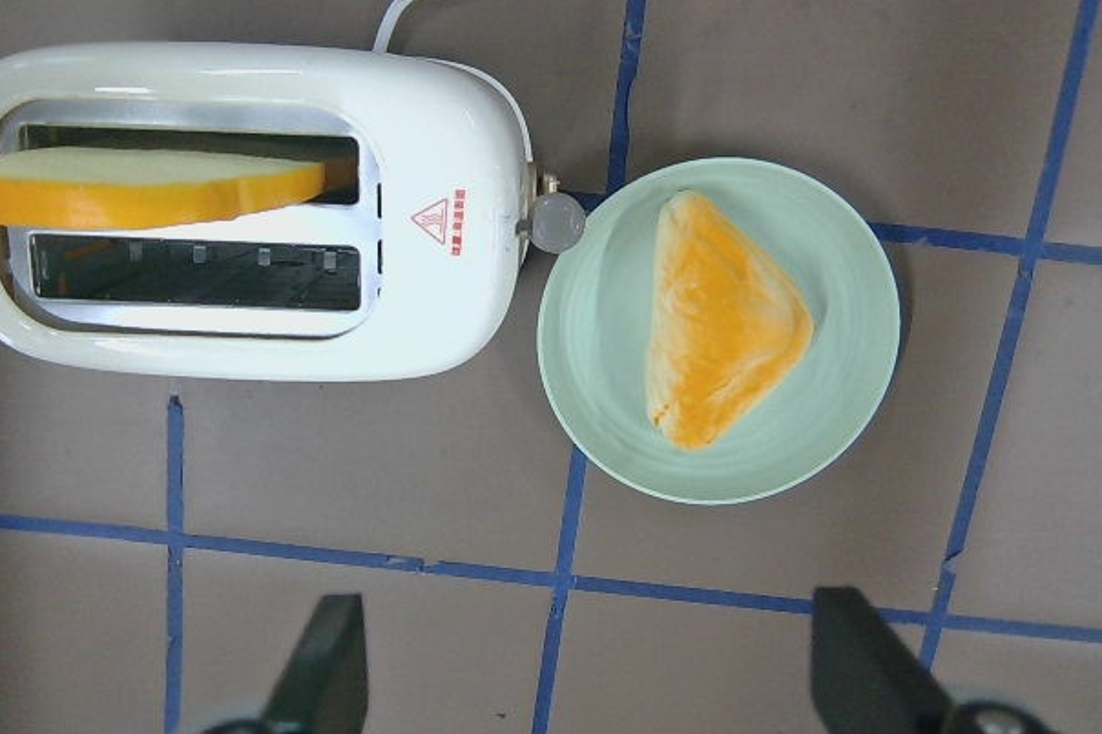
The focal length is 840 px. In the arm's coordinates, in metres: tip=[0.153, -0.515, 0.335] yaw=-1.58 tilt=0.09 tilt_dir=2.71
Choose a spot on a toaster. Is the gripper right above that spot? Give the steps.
Toaster: at (382, 276)
Spot straight below the gripper: (565, 317)
Gap right in the picture ≈ -0.072 m
Gap up in the picture ≈ 0.043 m
Picture right, in the arm's axes = (cos(yaw), sin(yaw)) = (cos(-1.58), sin(-1.58)) = (-0.009, -1.000)
Picture up, in the arm's axes = (-sin(yaw), cos(yaw)) = (1.000, -0.009)
Move = gap right × picture right + gap up × picture up = -0.072 × (-0.009, -1.000) + 0.043 × (1.000, -0.009) = (0.044, 0.072) m
Goal = tip + move = (0.153, -0.515) + (0.044, 0.072) = (0.197, -0.443) m
Distance to move = √(0.044² + 0.072²) = 0.084 m
Lined up (within 0.02 m)? 0.084 ≥ 0.02, so no
